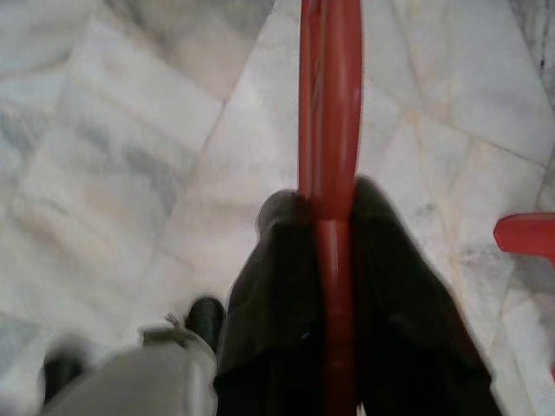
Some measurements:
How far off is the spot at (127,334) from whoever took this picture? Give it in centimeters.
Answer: It's roughly 60.9 cm from the lens.
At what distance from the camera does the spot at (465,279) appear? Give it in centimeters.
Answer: It's about 66.9 cm away.
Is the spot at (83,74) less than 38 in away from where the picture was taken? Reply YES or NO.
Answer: YES
